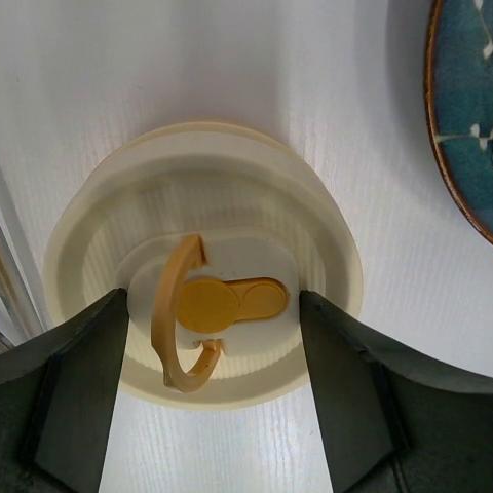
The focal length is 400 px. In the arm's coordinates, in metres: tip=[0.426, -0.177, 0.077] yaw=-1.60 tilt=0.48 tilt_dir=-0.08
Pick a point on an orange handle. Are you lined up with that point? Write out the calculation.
Orange handle: pixel (187, 257)
Spot straight below the gripper: (217, 302)
Offset right in the picture ≈ -0.011 m
Offset up in the picture ≈ 0.023 m
Picture right, in the arm's axes = (cos(yaw), sin(yaw)) = (cos(-1.60), sin(-1.60)) = (-0.029, -1.000)
Picture up, in the arm's axes = (-sin(yaw), cos(yaw)) = (1.000, -0.029)
Move = offset right × picture right + offset up × picture up = -0.011 × (-0.029, -1.000) + 0.023 × (1.000, -0.029) = (0.023, 0.010) m
New position = tip + move = (0.426, -0.177) + (0.023, 0.010) = (0.449, -0.167) m
Distance to move = √(0.023² + 0.010²) = 0.025 m
Lined up (within 0.02 m)? 0.025 ≥ 0.02, so no
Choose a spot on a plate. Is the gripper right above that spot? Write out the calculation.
Plate: pixel (489, 45)
Spot straight below the gripper: (217, 302)
Offset right in the picture ≈ 0.109 m
Offset up in the picture ≈ 0.091 m
Picture right, in the arm's axes = (cos(yaw), sin(yaw)) = (cos(-1.60), sin(-1.60)) = (-0.029, -1.000)
Picture up, in the arm's axes = (-sin(yaw), cos(yaw)) = (1.000, -0.029)
Move = offset right × picture right + offset up × picture up = 0.109 × (-0.029, -1.000) + 0.091 × (1.000, -0.029) = (0.088, -0.112) m
New position = tip + move = (0.426, -0.177) + (0.088, -0.112) = (0.514, -0.289) m
Distance to move = √(0.088² + (-0.112)²) = 0.142 m
Lined up (within 0.02 m)? 0.142 ≥ 0.02, so no
